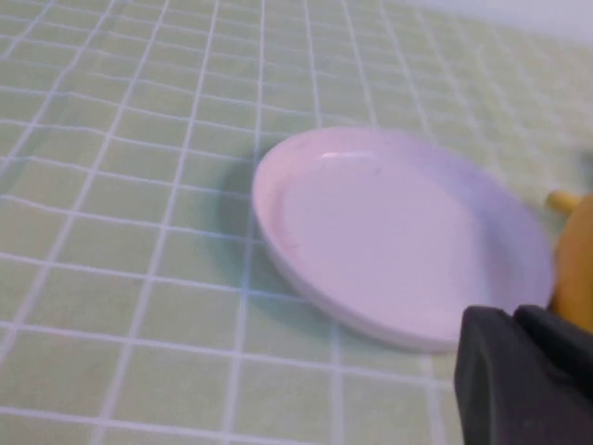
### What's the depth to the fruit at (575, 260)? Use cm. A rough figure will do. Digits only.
32

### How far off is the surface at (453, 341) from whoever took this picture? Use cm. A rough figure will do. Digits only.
28

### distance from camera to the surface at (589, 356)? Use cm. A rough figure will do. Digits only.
9

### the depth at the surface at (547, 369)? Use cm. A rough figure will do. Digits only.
9

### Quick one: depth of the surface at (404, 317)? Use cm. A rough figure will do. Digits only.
30

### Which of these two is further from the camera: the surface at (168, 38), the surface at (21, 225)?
surface at (168, 38)

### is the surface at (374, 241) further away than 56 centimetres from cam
No.

